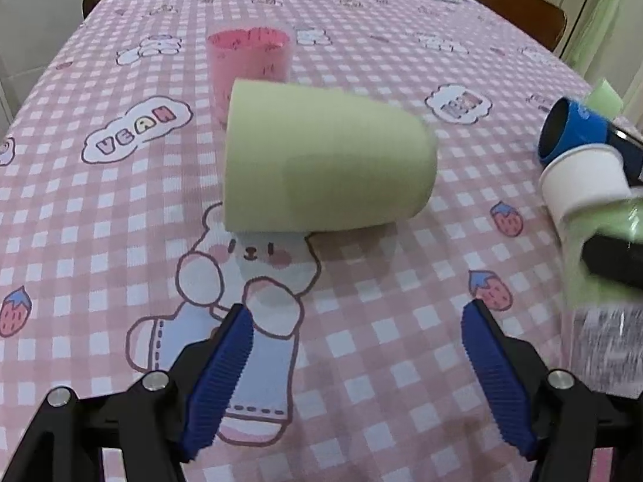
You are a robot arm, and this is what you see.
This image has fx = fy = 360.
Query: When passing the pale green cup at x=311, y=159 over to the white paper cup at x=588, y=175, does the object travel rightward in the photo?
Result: yes
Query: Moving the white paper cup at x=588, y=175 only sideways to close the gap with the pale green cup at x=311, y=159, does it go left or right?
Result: left
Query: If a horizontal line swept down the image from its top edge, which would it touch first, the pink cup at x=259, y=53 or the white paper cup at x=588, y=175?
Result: the pink cup
